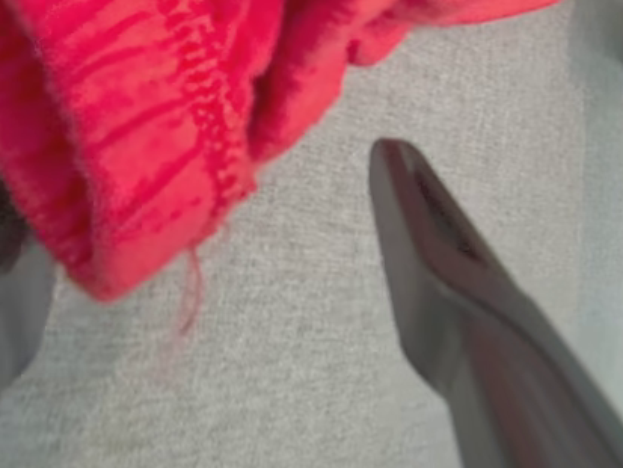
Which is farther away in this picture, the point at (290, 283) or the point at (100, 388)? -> point at (290, 283)
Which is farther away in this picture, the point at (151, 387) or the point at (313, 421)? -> point at (313, 421)
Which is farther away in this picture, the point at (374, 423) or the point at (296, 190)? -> point at (374, 423)
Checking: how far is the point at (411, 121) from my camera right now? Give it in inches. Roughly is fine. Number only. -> 8
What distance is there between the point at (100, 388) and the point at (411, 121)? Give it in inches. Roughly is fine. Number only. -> 4
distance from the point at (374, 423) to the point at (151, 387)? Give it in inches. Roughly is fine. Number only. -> 4
